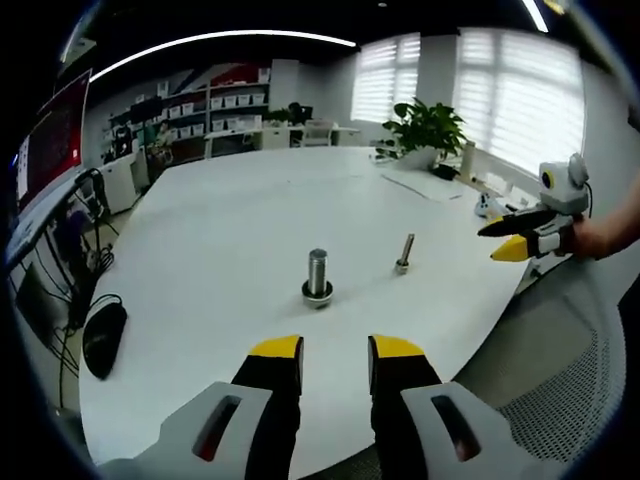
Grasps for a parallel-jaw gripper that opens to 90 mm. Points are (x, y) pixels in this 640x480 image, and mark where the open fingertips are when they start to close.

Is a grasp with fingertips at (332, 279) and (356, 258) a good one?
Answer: No

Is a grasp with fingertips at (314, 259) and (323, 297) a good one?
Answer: Yes

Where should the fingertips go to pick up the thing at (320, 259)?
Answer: [[298, 278], [335, 278]]

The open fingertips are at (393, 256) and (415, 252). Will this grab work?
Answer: Yes

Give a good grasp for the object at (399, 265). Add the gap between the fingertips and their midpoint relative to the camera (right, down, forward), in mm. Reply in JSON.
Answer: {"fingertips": [[400, 243], [410, 267]], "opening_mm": 55, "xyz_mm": [101, 15, 282]}

